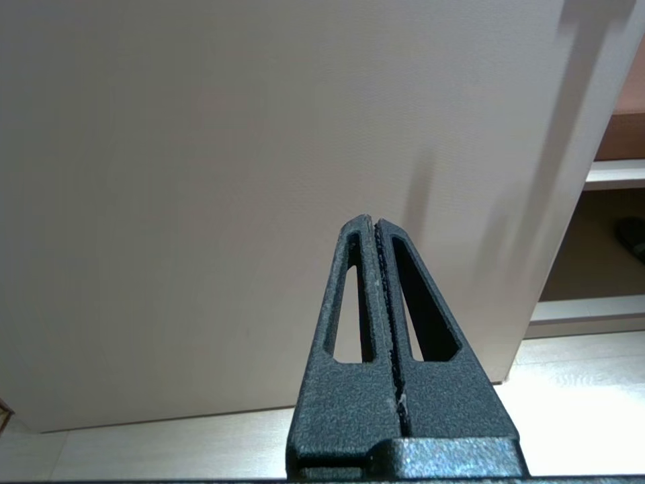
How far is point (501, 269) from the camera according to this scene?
659mm

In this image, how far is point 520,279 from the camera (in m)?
0.679

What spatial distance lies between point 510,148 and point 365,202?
18.8cm

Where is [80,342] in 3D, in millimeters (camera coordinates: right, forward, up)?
(-382, 690, -159)

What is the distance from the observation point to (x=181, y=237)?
1.881 feet

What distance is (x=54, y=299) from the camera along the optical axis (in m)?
0.627

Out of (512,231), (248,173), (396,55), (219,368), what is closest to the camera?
(396,55)

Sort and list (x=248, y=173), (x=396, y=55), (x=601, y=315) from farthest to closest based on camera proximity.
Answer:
(x=601, y=315)
(x=248, y=173)
(x=396, y=55)

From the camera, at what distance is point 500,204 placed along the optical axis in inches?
22.81

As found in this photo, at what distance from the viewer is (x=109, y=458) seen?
79.1cm

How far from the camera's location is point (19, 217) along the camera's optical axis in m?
0.535

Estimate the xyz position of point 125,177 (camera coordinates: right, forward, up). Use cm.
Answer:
(-22.8, 51.2, 7.4)

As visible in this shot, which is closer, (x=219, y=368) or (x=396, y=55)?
(x=396, y=55)

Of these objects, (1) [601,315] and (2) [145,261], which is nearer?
(2) [145,261]

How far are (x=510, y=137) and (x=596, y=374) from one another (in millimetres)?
637

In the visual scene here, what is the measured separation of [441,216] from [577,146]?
18.6 cm

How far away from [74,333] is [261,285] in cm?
30.5

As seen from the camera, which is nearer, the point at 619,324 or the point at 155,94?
the point at 155,94

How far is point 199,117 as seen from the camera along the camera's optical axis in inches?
18.62

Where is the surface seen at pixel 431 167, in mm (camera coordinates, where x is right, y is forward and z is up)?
(134, 534, 92)

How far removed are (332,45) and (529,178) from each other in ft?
1.006

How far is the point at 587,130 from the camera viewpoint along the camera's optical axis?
51.8cm

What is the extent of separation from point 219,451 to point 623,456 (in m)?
0.733
